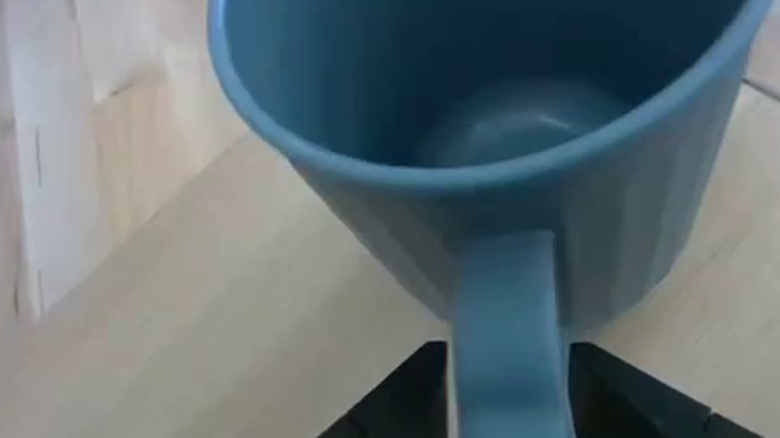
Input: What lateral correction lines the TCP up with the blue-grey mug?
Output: 5 mm to the left.
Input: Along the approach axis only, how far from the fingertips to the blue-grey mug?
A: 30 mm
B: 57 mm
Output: B
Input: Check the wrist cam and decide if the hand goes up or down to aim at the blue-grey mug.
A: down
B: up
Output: B
